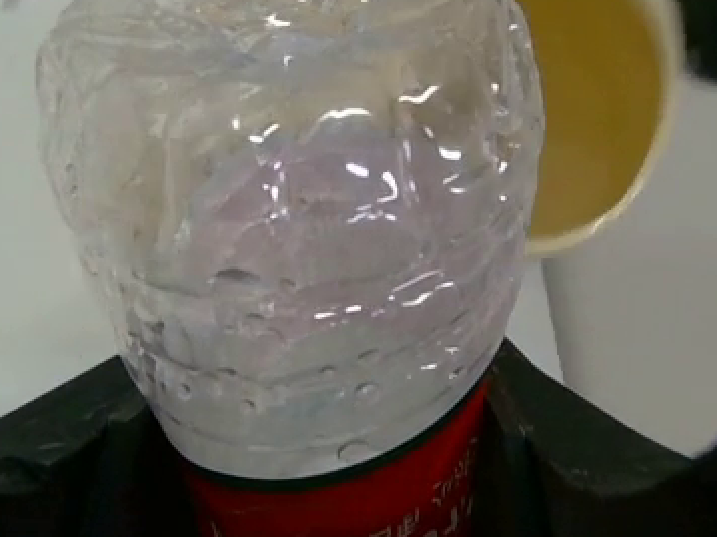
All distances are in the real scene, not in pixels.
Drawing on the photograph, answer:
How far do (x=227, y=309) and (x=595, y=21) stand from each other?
302mm

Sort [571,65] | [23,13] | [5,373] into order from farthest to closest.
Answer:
1. [23,13]
2. [5,373]
3. [571,65]

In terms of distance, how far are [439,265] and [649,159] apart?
308mm

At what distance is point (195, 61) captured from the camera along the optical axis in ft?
0.275

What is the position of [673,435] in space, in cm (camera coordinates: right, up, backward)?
(28.1, -14.8, -70.0)

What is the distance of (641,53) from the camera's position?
13.28 inches

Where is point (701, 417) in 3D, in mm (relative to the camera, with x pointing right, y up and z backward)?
(298, -129, -681)

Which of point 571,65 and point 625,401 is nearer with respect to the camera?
point 571,65

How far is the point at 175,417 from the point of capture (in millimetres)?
91

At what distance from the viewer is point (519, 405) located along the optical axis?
0.308 feet

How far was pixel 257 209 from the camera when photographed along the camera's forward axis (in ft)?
0.253

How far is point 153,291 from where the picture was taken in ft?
0.265

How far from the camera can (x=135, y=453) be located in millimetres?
90

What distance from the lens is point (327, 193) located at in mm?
78

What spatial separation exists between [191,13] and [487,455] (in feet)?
0.208

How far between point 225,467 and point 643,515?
0.055 meters

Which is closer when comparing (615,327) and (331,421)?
(331,421)

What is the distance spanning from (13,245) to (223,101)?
0.439 m

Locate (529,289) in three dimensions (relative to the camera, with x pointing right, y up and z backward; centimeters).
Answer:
(17.5, -2.1, -80.1)

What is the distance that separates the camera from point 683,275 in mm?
707

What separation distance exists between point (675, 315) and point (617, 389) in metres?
0.091

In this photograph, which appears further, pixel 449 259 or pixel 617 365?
pixel 617 365

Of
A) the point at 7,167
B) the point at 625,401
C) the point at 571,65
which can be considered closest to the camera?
the point at 571,65
